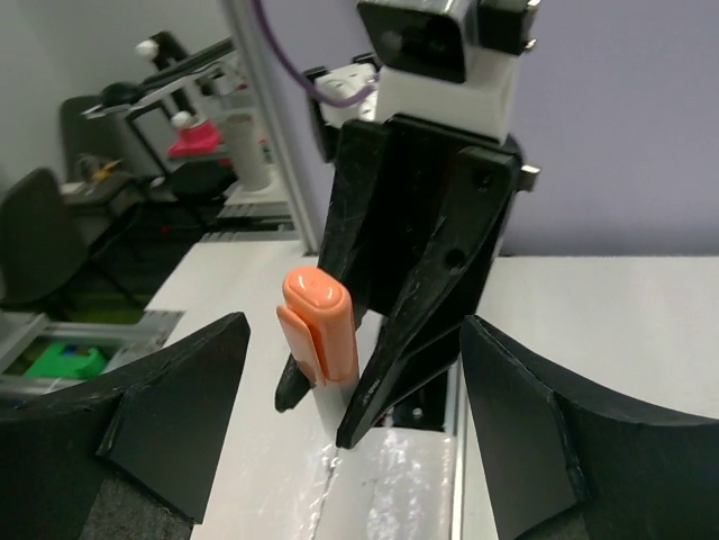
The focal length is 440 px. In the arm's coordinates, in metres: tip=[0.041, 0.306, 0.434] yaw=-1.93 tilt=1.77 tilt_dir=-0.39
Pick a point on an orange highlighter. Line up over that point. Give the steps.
Orange highlighter: pixel (316, 317)
Where the gripper would land: (366, 378)
Error right in the image: about -0.007 m
Error up in the image: about -0.013 m, ignoring height (the point only appears above the landing spot because of the viewpoint)
Image right, in the arm's axes = (cos(yaw), sin(yaw)) = (cos(-1.93), sin(-1.93)) = (-0.352, -0.936)
Image up, in the arm's axes = (-sin(yaw), cos(yaw)) = (0.936, -0.352)
Move = error right * image right + error up * image up = -0.007 * (-0.352, -0.936) + (-0.013) * (0.936, -0.352) = (-0.010, 0.011) m
New position = tip + move = (0.041, 0.306) + (-0.010, 0.011) = (0.031, 0.317) m
Distance to move = sqrt((-0.010)^2 + 0.011^2) = 0.015 m
Lined up already (within 0.02 m)? 0.015 < 0.02, so yes
